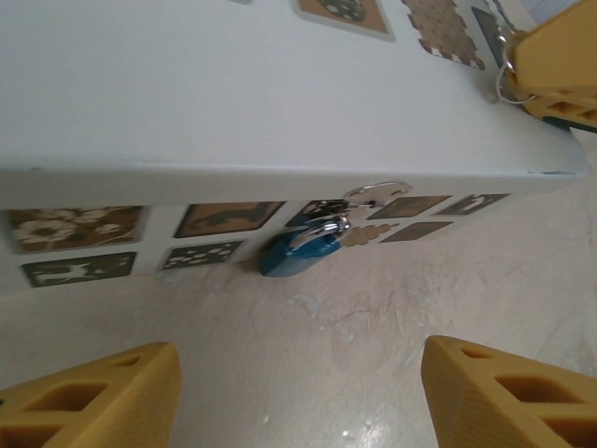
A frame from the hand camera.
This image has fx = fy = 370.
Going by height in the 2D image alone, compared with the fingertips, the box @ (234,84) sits higher.
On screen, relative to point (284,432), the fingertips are higher.
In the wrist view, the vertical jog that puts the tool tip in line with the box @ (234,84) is 6 cm up.
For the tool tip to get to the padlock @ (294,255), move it 0 cm left, 0 cm up and 4 cm forward.
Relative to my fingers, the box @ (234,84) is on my left.
